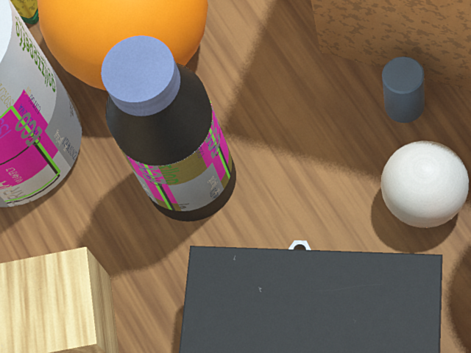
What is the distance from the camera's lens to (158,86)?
0.490m

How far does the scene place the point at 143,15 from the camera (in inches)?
22.22

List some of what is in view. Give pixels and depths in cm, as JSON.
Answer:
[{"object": "bottle", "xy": [167, 129], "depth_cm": 51.1}]

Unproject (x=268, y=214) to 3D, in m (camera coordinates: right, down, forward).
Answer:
(0.016, 0.018, 0.591)

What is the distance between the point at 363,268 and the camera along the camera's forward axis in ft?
1.707

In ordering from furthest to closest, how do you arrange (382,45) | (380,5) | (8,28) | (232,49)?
(232,49)
(382,45)
(380,5)
(8,28)

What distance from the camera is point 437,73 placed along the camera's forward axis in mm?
595

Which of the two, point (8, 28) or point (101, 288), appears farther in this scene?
point (101, 288)

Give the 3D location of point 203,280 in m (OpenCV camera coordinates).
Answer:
(-0.014, 0.045, 0.529)

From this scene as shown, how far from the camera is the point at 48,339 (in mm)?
536

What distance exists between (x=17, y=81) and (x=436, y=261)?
0.194m

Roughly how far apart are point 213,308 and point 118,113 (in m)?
0.092

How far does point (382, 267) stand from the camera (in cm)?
51.9

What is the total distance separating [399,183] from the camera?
0.549 meters

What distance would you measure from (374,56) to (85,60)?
0.141 m

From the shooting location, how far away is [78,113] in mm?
618

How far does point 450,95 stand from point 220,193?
12.3 centimetres

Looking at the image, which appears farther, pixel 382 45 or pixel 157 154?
pixel 382 45
